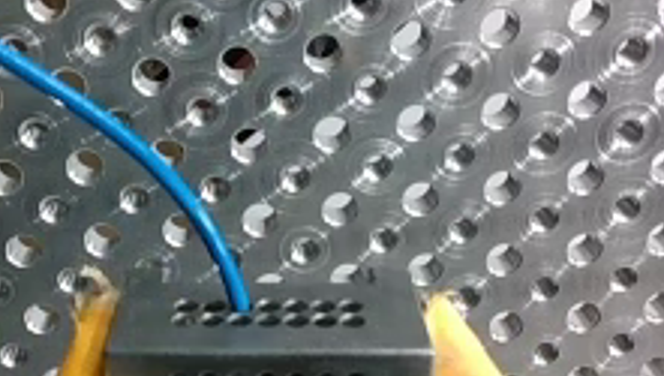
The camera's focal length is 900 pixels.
Camera distance of the surface at [37, 353]?
A: 23.3 centimetres
B: 48.9 centimetres
A: 23.3 centimetres
Estimate the distance between the camera and the surface at [527, 242].
A: 37.4 centimetres
B: 59.7 centimetres
C: 23.4 centimetres
C: 23.4 centimetres
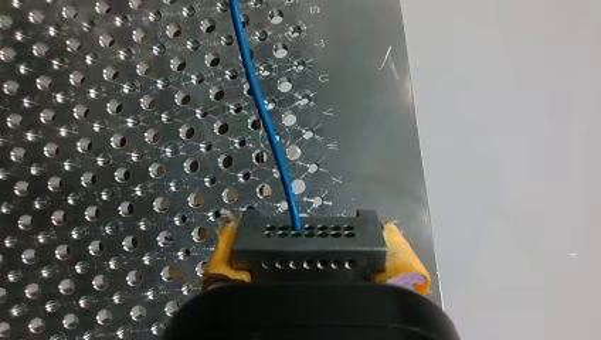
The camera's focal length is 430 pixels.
Camera distance of the surface at [126, 258]?
A: 24.9 centimetres
B: 35.1 centimetres
A: 24.9 centimetres
Estimate the distance between the camera and the surface at [440, 53].
A: 25.2 centimetres
B: 106.2 centimetres
C: 51.7 centimetres
D: 12.3 centimetres
A: 25.2 centimetres
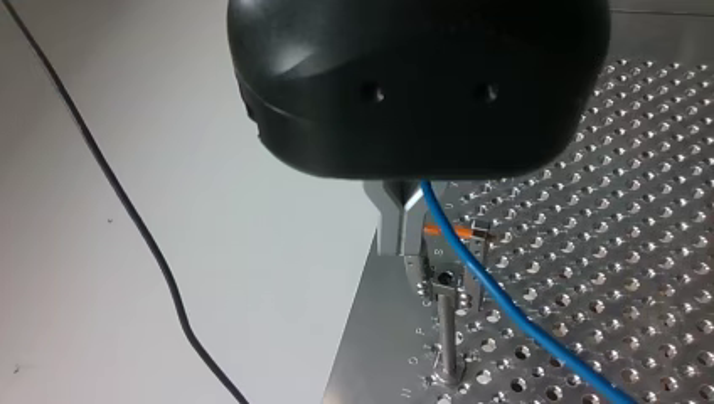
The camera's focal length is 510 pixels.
Camera distance of the surface at [255, 342]?
A: 20.4 centimetres
B: 35.2 centimetres
B: 35.2 centimetres
Estimate the distance between the camera and the surface at [484, 334].
A: 32.6 centimetres
B: 65.2 centimetres
A: 32.6 centimetres
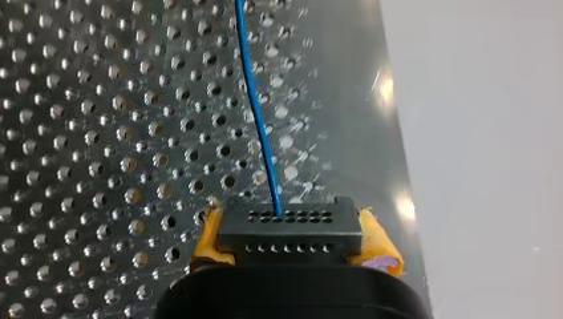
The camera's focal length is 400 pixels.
Camera distance of the surface at [506, 161]?
A: 25.5 centimetres
B: 5.6 centimetres
C: 12.0 centimetres
A: 25.5 centimetres
Estimate the distance between the camera and the surface at [549, 71].
A: 50.6 centimetres
B: 13.2 centimetres
C: 25.8 centimetres
C: 25.8 centimetres
